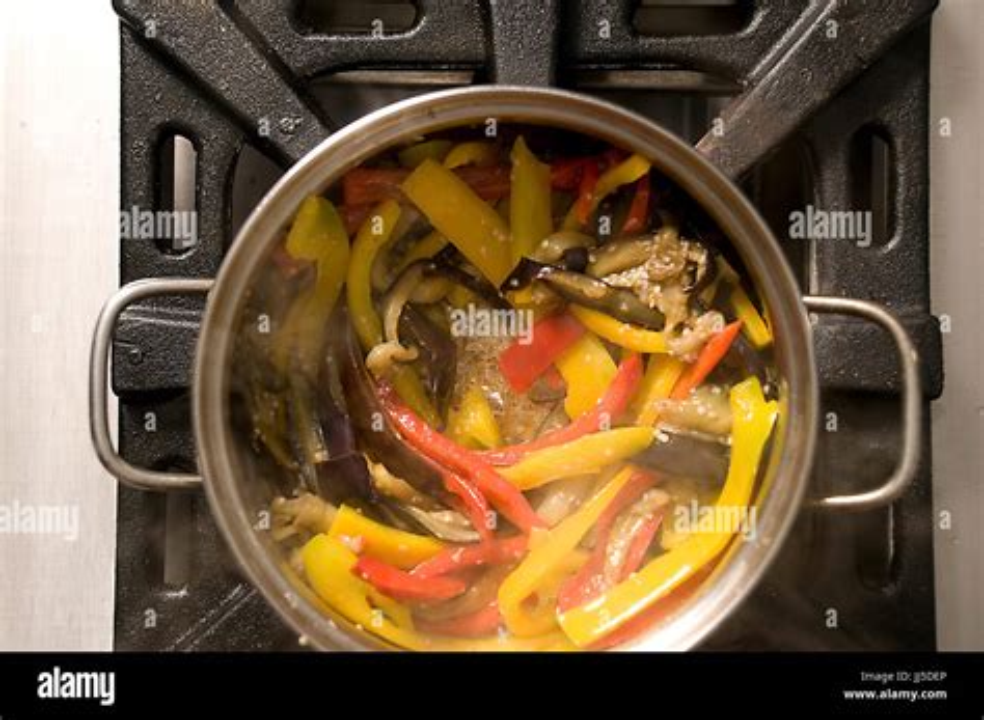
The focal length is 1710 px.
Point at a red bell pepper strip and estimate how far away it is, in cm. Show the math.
Pixel: (584, 420)
Edge pixels: (493, 463), (640, 378)
Size in pixels = sqrt((640 - 493)^2 + (463 - 378)^2) = 170 px
True size: about 6.3 cm
Depth = focal length * true size / size in pixels = 1710 * 6.3 / 170 = 63.4 cm
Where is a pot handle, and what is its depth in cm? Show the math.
Pixel: (906, 403)
Edge pixels: (875, 303), (889, 503)
Size in pixels = sqrt((889 - 875)^2 + (503 - 303)^2) = 200 px
True size: about 7.0 cm
Depth = focal length * true size / size in pixels = 1710 * 7.0 / 200 = 59.9 cm
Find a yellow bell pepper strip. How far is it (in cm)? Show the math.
Pixel: (694, 544)
Edge pixels: (584, 646), (775, 403)
Size in pixels = sqrt((775 - 584)^2 + (646 - 403)^2) = 309 px
True size: about 11.2 cm
Depth = focal length * true size / size in pixels = 1710 * 11.2 / 309 = 62.0 cm
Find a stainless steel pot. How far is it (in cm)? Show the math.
Pixel: (551, 113)
Edge pixels: (96, 355), (912, 355)
Size in pixels = 912 - 96 = 816 px
True size: about 28.3 cm
Depth = focal length * true size / size in pixels = 1710 * 28.3 / 816 = 59.3 cm
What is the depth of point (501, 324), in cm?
64.7
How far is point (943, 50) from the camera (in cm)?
66.8
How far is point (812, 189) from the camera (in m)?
0.651
